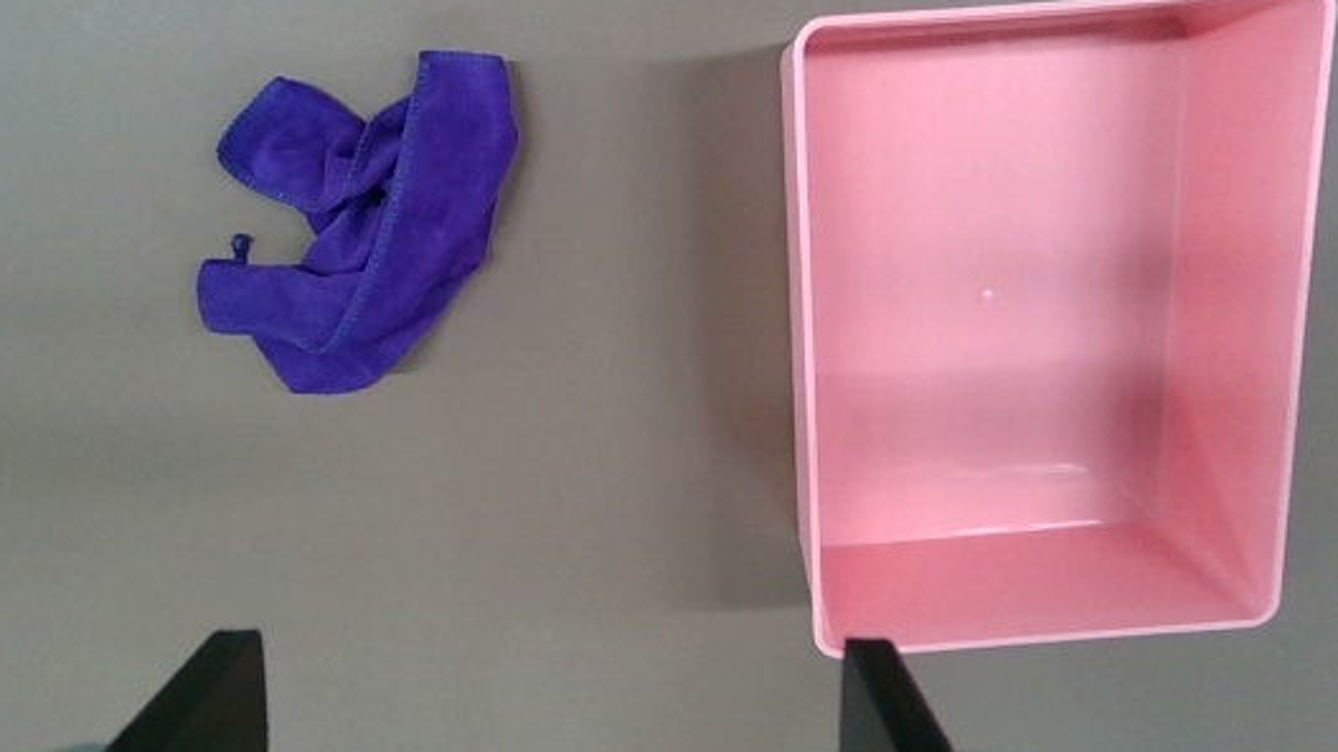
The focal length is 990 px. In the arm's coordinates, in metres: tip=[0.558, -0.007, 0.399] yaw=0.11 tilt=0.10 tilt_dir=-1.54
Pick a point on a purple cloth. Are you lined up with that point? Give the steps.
Purple cloth: pixel (394, 191)
Going straight down, the gripper lands at: (607, 250)
Offset right in the picture ≈ -0.109 m
Offset up in the picture ≈ 0.038 m
Picture right, in the arm's axes = (cos(yaw), sin(yaw)) = (cos(0.11), sin(0.11)) = (0.994, 0.110)
Picture up, in the arm's axes = (-sin(yaw), cos(yaw)) = (-0.110, 0.994)
Move = offset right × picture right + offset up × picture up = -0.109 × (0.994, 0.110) + 0.038 × (-0.110, 0.994) = (-0.113, 0.026) m
Target = tip + move = (0.558, -0.007) + (-0.113, 0.026) = (0.445, 0.019) m
Length of the move = √((-0.113)² + 0.026²) = 0.116 m
Lined up (within 0.02 m)? 0.116 ≥ 0.02, so no
